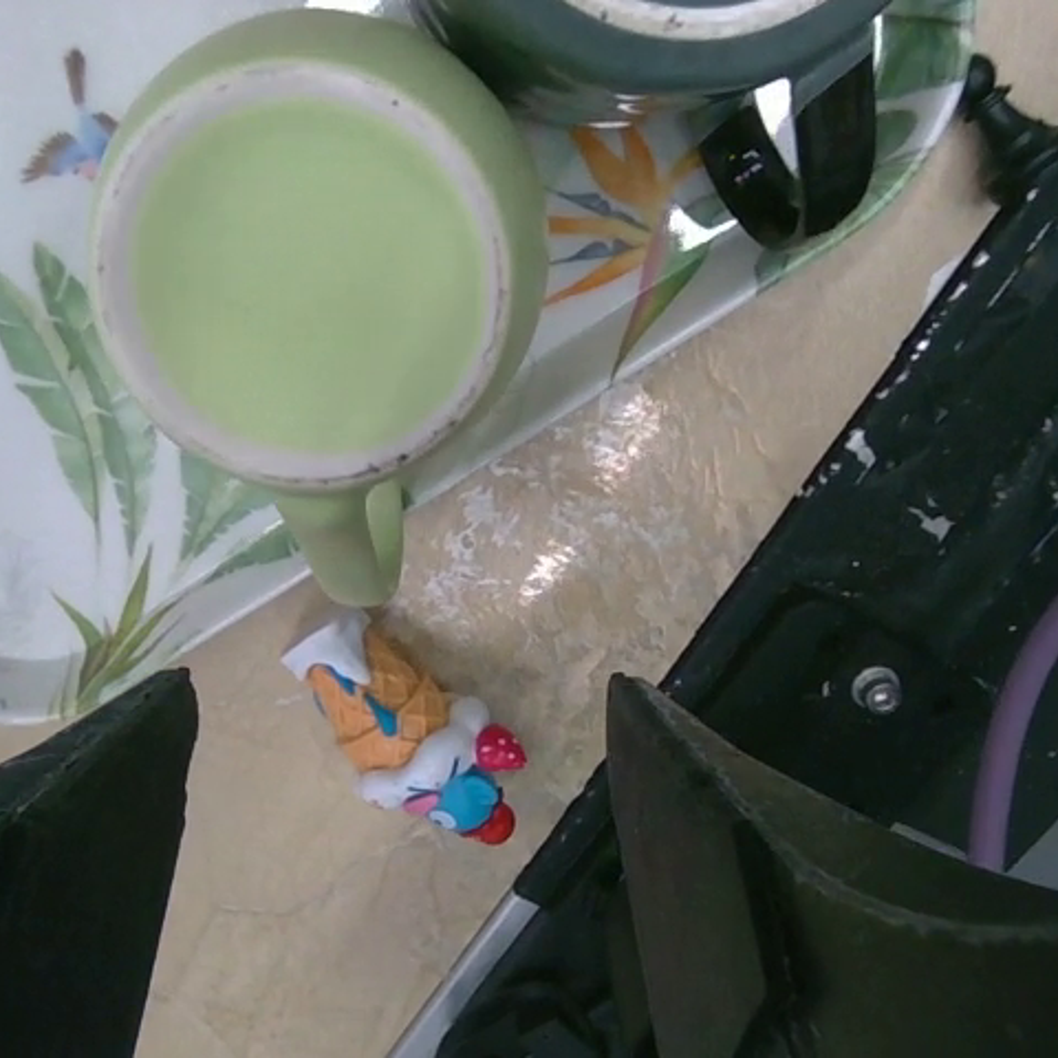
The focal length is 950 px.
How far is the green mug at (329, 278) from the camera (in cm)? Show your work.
True size ≈ 6.5 cm
Endpoints: (172, 438), (499, 107)
Apparent size = √((499 - 172)² + (438 - 107)²) = 465 px
Depth = focal length · true size / apparent size = 950 · 6.5 / 465 = 13.3 cm
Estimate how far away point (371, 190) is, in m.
0.12
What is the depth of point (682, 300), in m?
0.22
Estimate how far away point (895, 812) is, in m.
0.28
